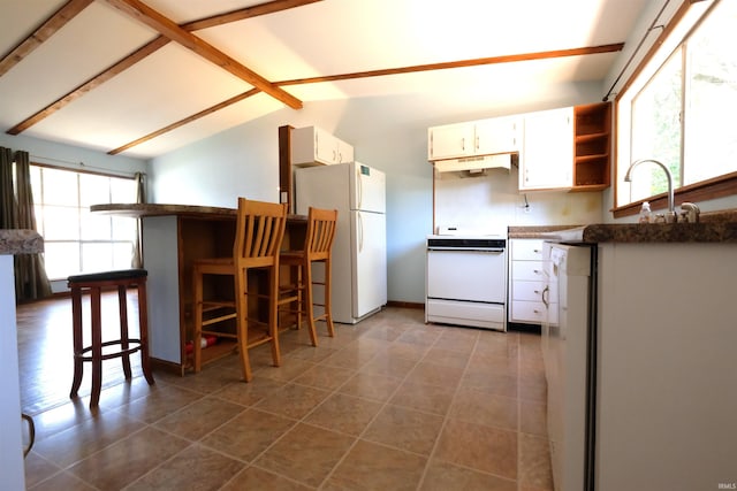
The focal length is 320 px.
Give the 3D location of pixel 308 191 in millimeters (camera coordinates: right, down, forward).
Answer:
(-635, -568, 3346)

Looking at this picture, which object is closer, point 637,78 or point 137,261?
point 637,78

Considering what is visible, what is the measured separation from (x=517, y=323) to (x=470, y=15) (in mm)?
2642

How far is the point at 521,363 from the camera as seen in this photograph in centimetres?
217

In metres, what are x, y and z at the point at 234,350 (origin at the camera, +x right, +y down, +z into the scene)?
(-1.02, 0.79, 2.41)

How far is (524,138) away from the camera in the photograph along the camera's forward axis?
3.00 metres

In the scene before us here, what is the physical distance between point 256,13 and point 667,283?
3.34 metres

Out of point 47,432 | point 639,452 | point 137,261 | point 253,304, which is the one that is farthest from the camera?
point 137,261

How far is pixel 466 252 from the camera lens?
118 inches

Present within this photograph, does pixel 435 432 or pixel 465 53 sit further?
pixel 465 53

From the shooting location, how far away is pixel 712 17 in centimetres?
158

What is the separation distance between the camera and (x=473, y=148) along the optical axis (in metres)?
3.16

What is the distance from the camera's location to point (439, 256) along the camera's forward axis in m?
3.09

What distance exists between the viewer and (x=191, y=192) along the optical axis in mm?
6125

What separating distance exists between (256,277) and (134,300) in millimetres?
2983

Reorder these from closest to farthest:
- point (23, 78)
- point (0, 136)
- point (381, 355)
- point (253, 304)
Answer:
1. point (381, 355)
2. point (253, 304)
3. point (23, 78)
4. point (0, 136)

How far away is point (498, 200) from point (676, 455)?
10.1 ft

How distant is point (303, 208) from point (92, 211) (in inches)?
72.1

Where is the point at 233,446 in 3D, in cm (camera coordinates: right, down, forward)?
(-56, 83, 131)

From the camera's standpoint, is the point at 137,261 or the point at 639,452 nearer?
the point at 639,452

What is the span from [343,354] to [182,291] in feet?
3.81

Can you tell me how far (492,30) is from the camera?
2.63 meters

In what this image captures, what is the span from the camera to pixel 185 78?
4.05 m
